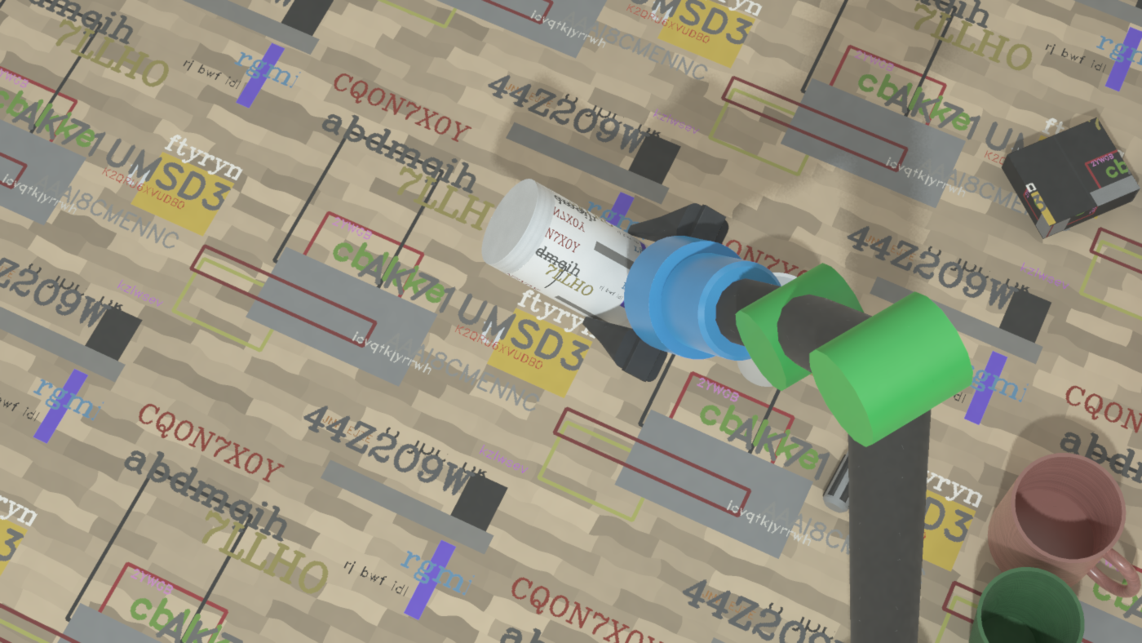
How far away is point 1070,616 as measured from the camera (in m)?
1.446

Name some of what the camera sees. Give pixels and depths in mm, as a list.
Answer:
- box (1070,178): 1638 mm
- mug (1063,522): 1552 mm

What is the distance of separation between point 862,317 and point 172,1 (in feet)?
3.024

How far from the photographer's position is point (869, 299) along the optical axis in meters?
1.627

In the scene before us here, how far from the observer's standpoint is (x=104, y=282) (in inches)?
64.36

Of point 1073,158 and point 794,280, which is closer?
point 794,280

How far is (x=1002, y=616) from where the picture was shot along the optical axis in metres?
1.524

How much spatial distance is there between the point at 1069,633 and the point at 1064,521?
0.130 meters

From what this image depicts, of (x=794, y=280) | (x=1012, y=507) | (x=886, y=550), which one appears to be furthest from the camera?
(x=1012, y=507)

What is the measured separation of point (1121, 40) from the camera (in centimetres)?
171.7

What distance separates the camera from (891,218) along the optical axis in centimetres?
165.4

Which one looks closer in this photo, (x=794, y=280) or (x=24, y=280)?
(x=794, y=280)

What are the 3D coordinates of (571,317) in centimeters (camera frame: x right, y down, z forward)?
(0.0, -0.4, 162.2)

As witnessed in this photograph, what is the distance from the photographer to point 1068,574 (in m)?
1.481

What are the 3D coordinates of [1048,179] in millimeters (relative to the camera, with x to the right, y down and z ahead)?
(399, -119, 1637)

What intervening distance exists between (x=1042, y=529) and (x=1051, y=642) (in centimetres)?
10.4

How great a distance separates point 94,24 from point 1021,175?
814 mm

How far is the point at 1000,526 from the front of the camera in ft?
4.937
